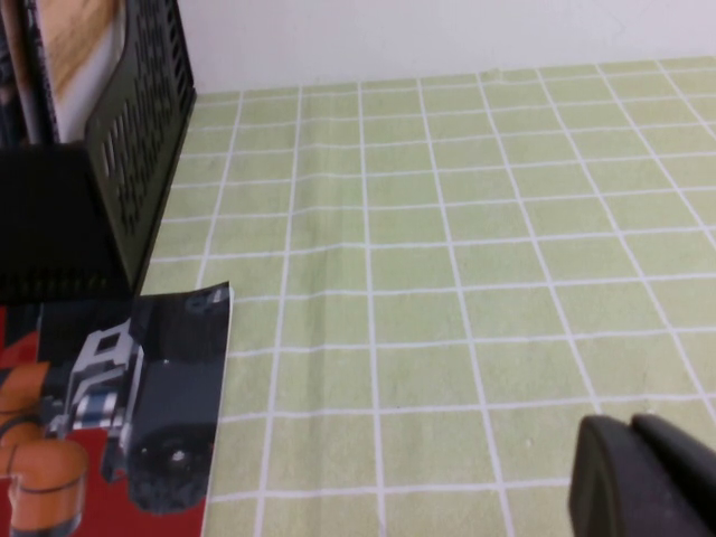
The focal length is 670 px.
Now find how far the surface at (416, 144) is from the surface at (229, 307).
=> 7.6 inches.
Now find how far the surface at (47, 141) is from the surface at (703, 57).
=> 19.4 inches.
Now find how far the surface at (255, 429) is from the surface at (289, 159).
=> 8.8 inches.
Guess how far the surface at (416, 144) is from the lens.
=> 18.4 inches.
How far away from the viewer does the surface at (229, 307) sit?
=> 13.8 inches.
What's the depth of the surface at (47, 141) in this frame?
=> 13.4 inches.
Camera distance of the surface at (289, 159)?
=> 18.2 inches.
